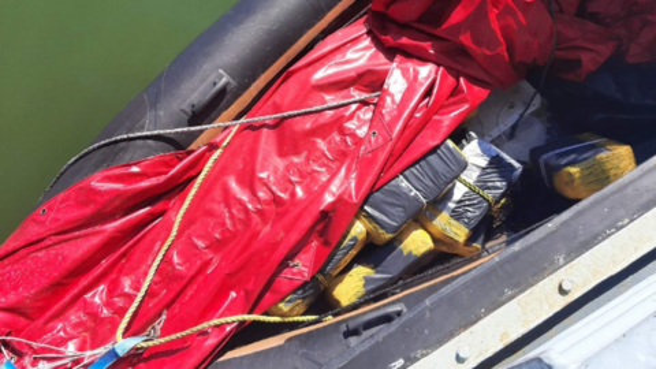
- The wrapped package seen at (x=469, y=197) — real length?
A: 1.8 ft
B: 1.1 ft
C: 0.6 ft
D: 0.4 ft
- B: 1.1 ft
